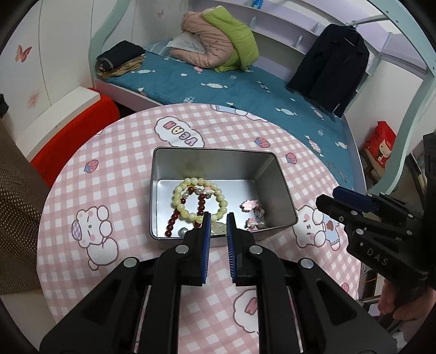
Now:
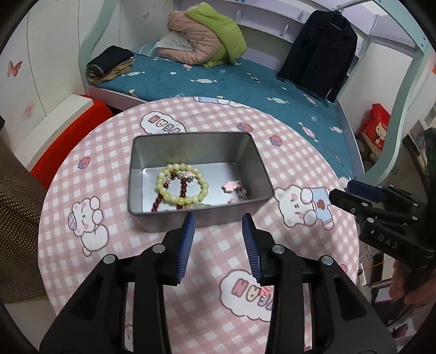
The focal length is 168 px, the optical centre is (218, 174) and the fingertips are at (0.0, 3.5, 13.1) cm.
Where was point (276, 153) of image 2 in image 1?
[291, 172]
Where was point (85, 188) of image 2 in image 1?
[92, 194]
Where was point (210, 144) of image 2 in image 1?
[232, 161]
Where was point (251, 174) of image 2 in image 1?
[270, 194]
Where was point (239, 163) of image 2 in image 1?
[258, 181]
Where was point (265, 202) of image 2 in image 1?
[288, 227]
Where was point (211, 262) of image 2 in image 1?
[227, 282]
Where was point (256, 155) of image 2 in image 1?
[281, 178]
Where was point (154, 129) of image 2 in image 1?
[170, 137]
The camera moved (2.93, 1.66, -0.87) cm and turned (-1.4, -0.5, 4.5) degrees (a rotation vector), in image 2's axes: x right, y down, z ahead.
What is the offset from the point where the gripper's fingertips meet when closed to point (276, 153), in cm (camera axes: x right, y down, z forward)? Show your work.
Match in image 1: (291, 172)
Lens distortion: too large to triangulate
Depth ≈ 29.5 cm
Right of the camera ≈ 10.7 cm
Down from the camera ≈ -3.9 cm
From the fingertips = (right, down, depth) - fingertips = (10.7, -3.9, 29.5) - (0.0, 3.5, 13.1) = (10.7, -7.4, 16.4) cm
Is that point where the fingertips would close? no
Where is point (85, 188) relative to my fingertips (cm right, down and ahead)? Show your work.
Match in image 1: (92, 194)
Lens distortion: too large to triangulate
Depth ≈ 18.9 cm
Right of the camera ≈ -19.5 cm
Down from the camera ≈ 1.9 cm
From the fingertips = (right, down, depth) - fingertips = (-19.5, 1.9, 18.9) - (0.0, 3.5, 13.1) = (-19.5, -1.6, 5.8) cm
Is that point where the fingertips would close? no
